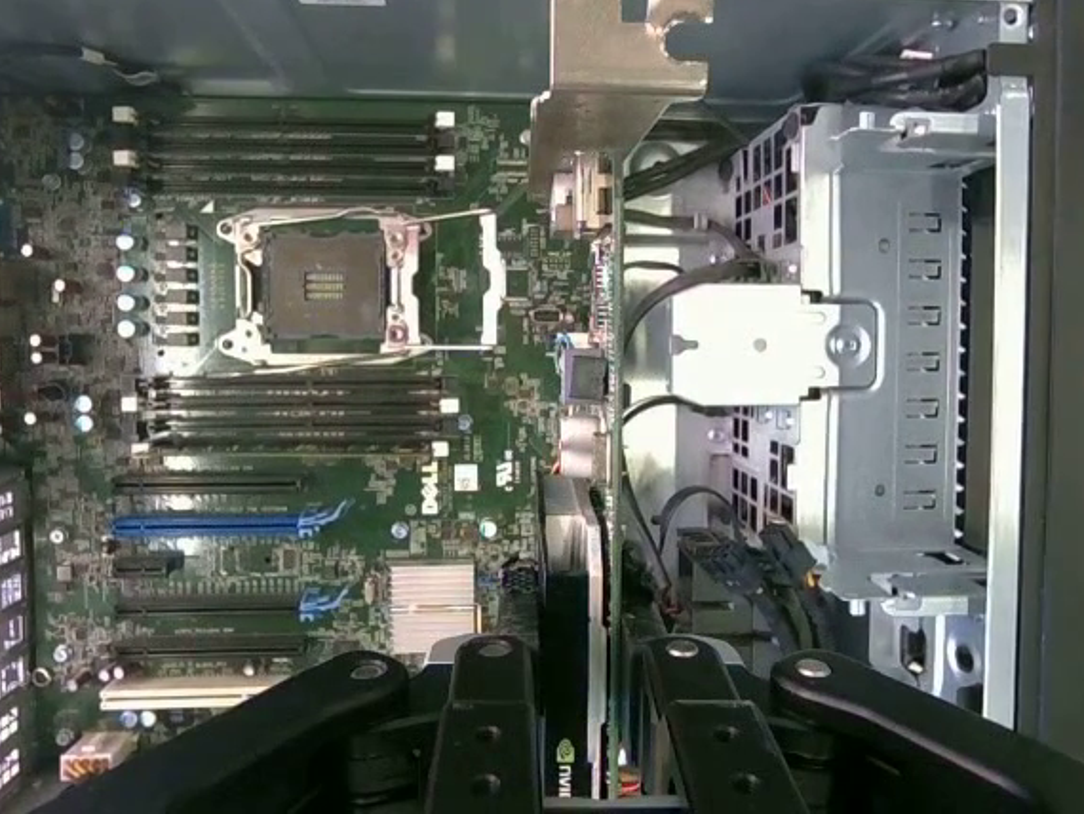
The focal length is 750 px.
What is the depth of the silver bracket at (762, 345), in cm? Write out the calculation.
Physical span ≈ 8.3 cm
Endpoints: (672, 345), (873, 345)
Span in the image = 873 - 672 = 201 px
Distance from the camera = focal length · physical span / span in the image = 750 · 8.3 / 201 = 31.0 cm
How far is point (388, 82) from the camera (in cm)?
34.5
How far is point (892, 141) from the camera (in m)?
0.256
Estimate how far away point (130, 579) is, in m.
0.363
